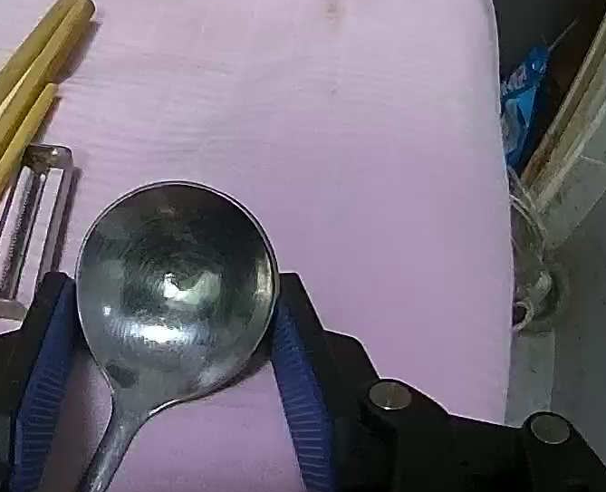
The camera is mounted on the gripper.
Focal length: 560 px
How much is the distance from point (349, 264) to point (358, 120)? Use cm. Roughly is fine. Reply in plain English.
A straight line from point (349, 264) to point (358, 120) would be 5 centimeters long.
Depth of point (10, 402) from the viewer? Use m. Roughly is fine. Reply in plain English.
From the viewpoint of this photo, point (10, 402) is 0.08 meters away.
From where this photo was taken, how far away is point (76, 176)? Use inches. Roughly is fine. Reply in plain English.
Looking through the camera, point (76, 176) is about 6 inches away.
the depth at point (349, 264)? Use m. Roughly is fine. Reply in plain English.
From where the picture was taken, point (349, 264) is about 0.14 meters away.
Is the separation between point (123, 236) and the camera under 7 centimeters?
No.
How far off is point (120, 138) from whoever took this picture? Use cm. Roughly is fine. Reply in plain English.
From the viewpoint of this photo, point (120, 138) is 15 centimeters away.
